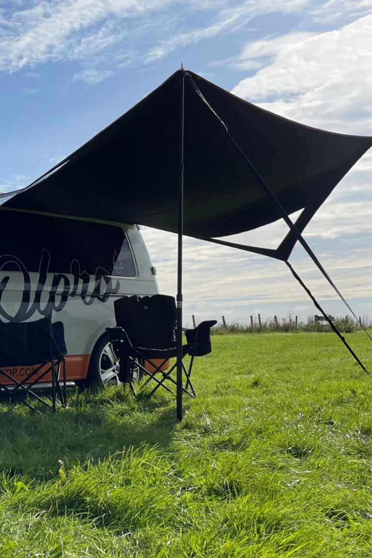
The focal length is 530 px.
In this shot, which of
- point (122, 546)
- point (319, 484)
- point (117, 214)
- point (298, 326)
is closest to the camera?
point (122, 546)

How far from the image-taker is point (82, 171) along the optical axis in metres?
4.80

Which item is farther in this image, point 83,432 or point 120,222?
point 120,222

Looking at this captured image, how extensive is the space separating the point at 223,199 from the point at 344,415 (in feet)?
8.70

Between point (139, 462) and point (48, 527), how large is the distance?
2.69 feet

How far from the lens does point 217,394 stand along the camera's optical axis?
5340mm

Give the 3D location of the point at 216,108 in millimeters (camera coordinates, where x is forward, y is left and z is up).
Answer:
(4156, -239, 1349)

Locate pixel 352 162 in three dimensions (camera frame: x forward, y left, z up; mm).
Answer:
(5316, -1684, 1177)

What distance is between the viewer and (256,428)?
3627 millimetres

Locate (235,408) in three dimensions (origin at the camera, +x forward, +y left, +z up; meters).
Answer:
(4.33, -0.41, -1.07)

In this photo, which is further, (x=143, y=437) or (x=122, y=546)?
(x=143, y=437)

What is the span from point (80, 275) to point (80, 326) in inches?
20.8

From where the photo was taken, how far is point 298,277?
5.51 m

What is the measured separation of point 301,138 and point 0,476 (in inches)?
141

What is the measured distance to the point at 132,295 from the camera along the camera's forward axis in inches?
237

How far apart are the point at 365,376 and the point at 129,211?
11.1 ft

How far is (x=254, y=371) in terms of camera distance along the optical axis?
26.1 ft

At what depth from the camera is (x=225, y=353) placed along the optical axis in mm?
11828

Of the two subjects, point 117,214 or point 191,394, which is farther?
point 117,214

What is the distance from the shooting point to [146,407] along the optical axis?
15.4 feet

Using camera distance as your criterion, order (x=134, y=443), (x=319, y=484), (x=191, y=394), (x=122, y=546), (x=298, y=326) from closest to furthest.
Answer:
(x=122, y=546), (x=319, y=484), (x=134, y=443), (x=191, y=394), (x=298, y=326)

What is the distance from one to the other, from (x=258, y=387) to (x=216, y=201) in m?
2.08

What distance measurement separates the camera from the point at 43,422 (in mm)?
4008
